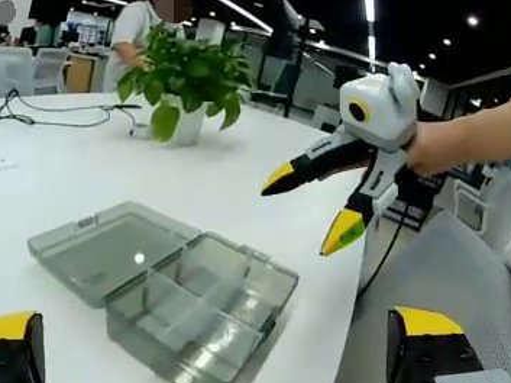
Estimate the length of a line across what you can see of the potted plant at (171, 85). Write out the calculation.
Real size ≈ 29.4 cm
Edges: (127, 73), (241, 105)
Size in pixels = √((241 − 127)² + (105 − 73)²) = 118 px
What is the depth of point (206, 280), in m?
0.33
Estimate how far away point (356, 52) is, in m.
4.74
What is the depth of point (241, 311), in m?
0.29
